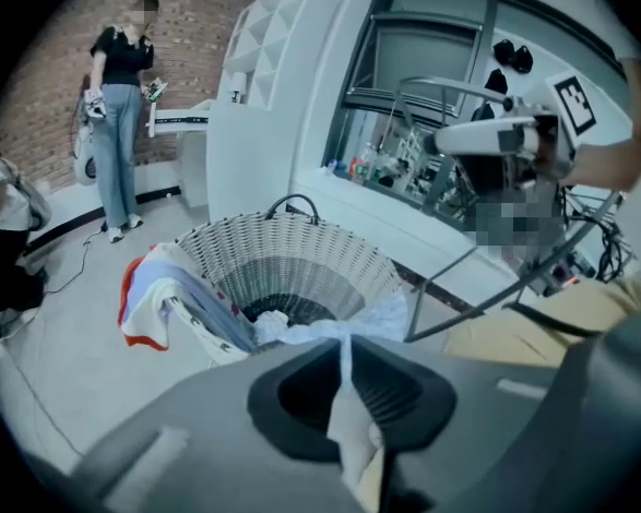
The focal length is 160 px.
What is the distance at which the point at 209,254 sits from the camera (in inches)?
12.94

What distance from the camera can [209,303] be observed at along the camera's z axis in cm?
23.9

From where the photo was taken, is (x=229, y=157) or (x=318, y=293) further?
(x=229, y=157)

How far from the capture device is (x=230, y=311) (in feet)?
1.065

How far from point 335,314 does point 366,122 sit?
5.010 ft

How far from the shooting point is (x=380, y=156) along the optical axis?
47.55 inches

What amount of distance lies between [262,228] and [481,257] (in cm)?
101.8

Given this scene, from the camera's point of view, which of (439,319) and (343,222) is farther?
(343,222)

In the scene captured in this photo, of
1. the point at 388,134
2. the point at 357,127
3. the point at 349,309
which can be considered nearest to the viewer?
the point at 349,309

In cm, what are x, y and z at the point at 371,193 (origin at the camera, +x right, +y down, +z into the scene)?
(36.6, -45.9, 111.3)

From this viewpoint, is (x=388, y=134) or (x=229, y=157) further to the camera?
(x=388, y=134)

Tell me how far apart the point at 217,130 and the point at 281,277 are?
781 millimetres

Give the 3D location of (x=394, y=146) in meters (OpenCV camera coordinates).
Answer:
(0.581, -0.895, 1.102)

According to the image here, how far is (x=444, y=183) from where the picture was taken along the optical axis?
2.686ft

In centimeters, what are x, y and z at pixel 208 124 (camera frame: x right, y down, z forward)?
(-54.7, -60.9, 58.3)

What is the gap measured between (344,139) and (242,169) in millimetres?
946

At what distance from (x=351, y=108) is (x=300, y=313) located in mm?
1566

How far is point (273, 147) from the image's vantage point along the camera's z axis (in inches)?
35.90

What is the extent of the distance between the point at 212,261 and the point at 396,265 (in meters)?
0.954

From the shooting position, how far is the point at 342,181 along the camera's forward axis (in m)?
1.224

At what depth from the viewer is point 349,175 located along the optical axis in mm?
1261

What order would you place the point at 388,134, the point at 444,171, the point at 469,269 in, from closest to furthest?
1. the point at 469,269
2. the point at 444,171
3. the point at 388,134

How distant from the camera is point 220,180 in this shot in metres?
0.789
